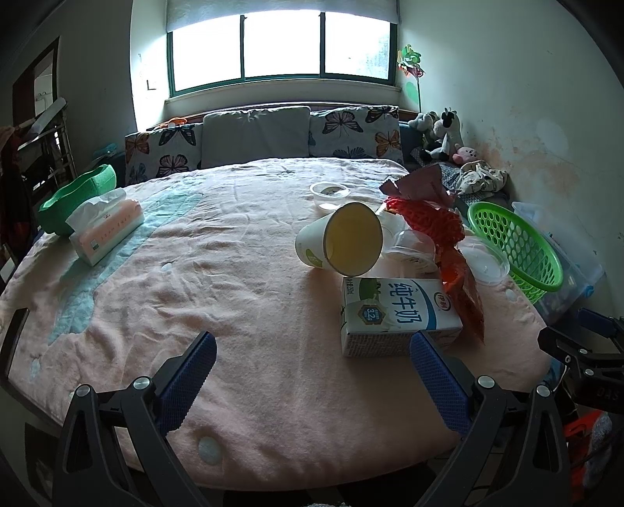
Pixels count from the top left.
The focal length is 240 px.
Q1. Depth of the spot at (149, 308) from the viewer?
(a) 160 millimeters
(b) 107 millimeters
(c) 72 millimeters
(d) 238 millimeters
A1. d

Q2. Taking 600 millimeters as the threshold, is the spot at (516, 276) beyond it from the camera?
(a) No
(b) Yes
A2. a

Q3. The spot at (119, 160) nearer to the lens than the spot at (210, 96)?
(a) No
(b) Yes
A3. b

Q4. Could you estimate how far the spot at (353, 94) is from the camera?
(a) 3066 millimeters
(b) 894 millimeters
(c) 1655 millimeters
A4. c

